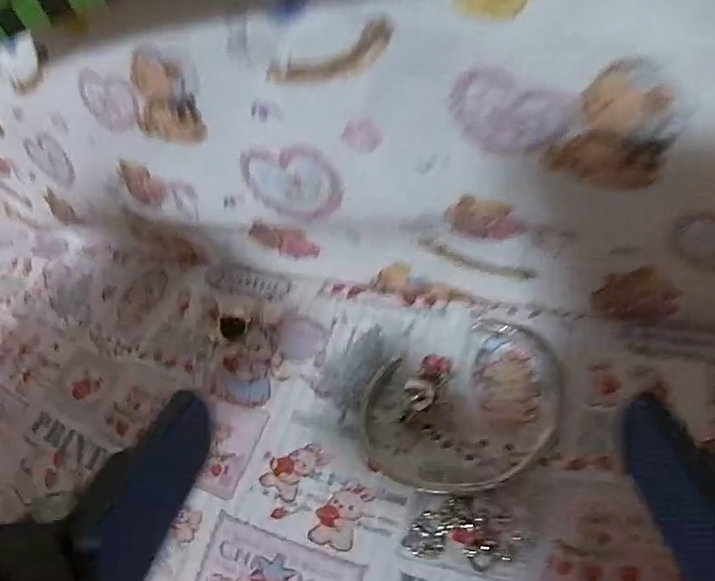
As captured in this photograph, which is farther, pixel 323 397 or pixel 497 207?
pixel 323 397

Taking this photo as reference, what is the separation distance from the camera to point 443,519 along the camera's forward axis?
0.150 metres

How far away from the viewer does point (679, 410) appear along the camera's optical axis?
0.470 ft

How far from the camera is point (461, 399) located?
172mm

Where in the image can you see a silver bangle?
(465, 408)

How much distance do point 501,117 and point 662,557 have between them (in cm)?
13.0

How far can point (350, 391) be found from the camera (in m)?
0.185

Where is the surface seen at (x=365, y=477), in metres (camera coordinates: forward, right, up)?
(0.165, 0.002, -0.061)

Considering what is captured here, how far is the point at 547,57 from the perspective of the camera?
0.100 metres

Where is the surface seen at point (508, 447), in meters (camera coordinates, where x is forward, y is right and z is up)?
(0.158, 0.046, -0.050)

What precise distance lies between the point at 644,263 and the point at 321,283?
12.5 centimetres

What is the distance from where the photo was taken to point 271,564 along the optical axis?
0.504 ft

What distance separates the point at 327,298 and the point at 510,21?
0.136 m

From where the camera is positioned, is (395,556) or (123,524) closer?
(123,524)

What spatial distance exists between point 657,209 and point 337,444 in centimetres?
12.3

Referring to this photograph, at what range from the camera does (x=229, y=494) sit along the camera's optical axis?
0.563 ft

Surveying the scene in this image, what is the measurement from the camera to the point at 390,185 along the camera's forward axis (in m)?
0.151

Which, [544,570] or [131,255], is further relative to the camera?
[131,255]
